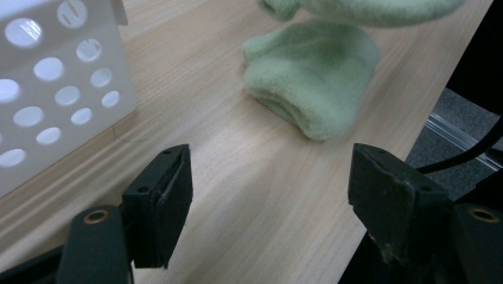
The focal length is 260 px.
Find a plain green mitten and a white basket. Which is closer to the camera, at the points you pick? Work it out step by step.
Plain green mitten: pixel (311, 62), depth ≈ 15.7 cm
White basket: pixel (67, 91), depth ≈ 10.1 cm
Depths: 10.1 < 15.7
Answer: white basket
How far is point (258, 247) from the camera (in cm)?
12.3
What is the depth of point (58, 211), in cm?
11.5
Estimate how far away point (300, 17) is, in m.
0.22
